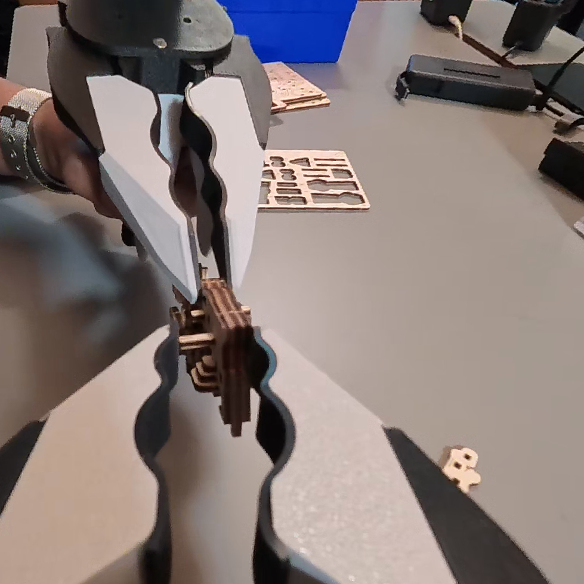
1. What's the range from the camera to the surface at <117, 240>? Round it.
33 centimetres
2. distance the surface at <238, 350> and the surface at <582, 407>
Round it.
22 centimetres
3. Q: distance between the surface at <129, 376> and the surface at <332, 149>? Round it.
40 centimetres
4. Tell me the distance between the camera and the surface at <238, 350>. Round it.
15 centimetres
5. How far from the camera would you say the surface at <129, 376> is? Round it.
10 centimetres
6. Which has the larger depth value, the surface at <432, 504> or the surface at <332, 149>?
The surface at <332, 149>
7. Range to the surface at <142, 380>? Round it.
10 centimetres
